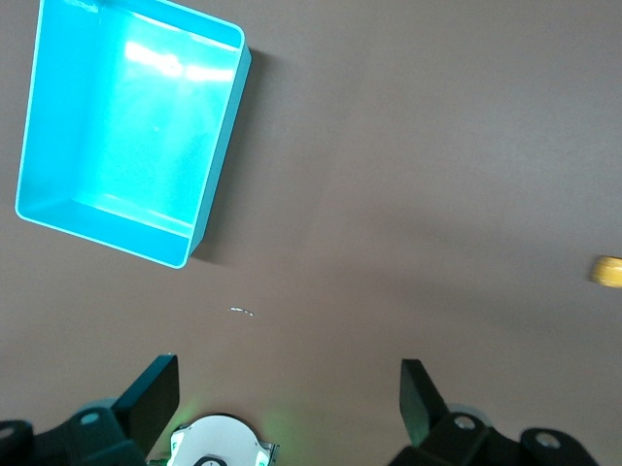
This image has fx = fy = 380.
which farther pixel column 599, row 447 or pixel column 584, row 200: pixel column 599, row 447
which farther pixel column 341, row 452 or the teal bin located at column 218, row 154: pixel column 341, row 452
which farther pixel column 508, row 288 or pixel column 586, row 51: pixel column 508, row 288
